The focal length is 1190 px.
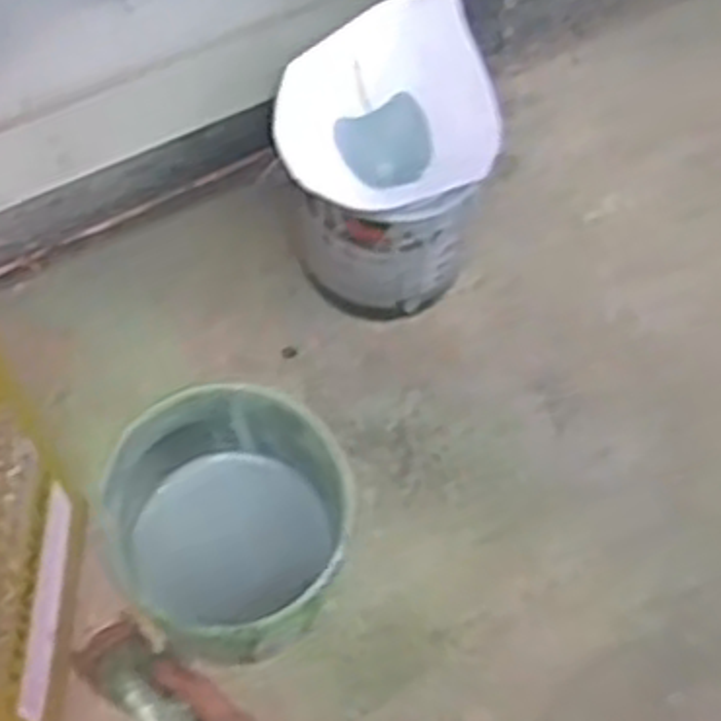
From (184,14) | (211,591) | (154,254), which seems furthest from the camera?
(154,254)

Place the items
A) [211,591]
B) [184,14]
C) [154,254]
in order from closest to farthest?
[211,591] → [184,14] → [154,254]

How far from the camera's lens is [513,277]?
789mm

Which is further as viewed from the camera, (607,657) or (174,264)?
(174,264)

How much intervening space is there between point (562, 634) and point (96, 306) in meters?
0.347

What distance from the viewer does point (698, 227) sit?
836 mm

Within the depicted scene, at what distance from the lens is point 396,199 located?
2.162ft

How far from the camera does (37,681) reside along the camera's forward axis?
609mm

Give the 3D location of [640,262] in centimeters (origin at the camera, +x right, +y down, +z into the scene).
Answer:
(18.8, -6.7, 81.6)

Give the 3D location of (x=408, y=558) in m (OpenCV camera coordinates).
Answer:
(0.028, 0.116, 0.712)

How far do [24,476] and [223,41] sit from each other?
11.16 inches

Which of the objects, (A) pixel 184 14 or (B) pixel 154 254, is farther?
(B) pixel 154 254

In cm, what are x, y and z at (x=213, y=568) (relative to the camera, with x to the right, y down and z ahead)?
(-5.2, 7.3, 41.9)

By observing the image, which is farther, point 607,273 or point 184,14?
point 607,273

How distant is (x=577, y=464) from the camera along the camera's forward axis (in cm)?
74.3

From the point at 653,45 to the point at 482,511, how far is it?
1.260 feet

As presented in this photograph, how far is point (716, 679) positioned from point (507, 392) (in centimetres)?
20.4

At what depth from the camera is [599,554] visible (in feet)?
2.338

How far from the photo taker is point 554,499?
72.9cm

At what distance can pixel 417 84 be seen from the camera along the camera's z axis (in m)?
0.686

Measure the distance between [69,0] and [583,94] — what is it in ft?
1.282

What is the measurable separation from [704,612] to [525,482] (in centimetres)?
12.4

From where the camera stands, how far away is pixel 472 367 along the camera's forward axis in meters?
0.767
